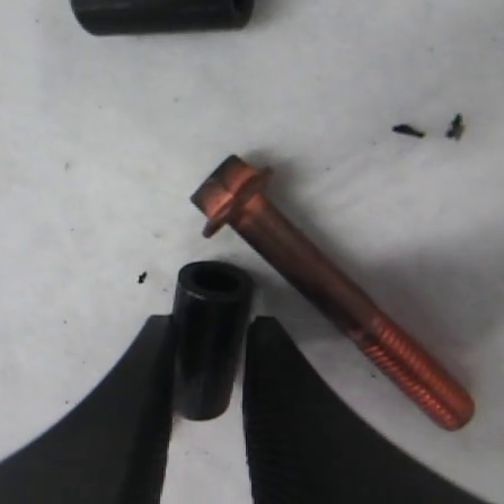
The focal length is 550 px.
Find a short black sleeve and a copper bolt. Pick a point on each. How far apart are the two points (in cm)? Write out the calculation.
Short black sleeve: at (213, 301), depth ≈ 11.0 cm
Copper bolt: at (330, 301), depth ≈ 11.4 cm
Offset in the image plane ≈ 2.4 cm
Depth offset = 11.4 − 11.0 = 0.4 cm
Straight-line distance = √(offset in the image plane² + depth offset²) = √(2.4² + 0.4²) = 2.4 cm
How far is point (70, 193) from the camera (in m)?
0.15
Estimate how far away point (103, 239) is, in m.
0.15
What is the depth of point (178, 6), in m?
0.11
